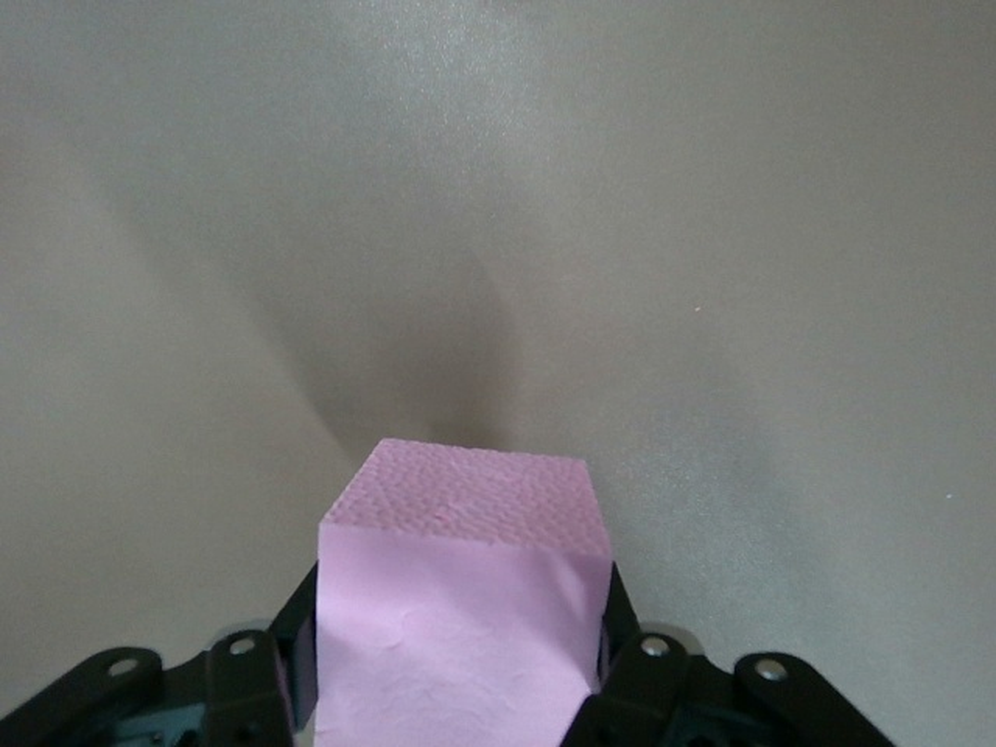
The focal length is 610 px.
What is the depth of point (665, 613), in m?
0.26
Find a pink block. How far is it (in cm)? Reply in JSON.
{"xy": [464, 559], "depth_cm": 12.4}
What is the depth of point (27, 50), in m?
0.21
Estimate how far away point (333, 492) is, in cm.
24.9
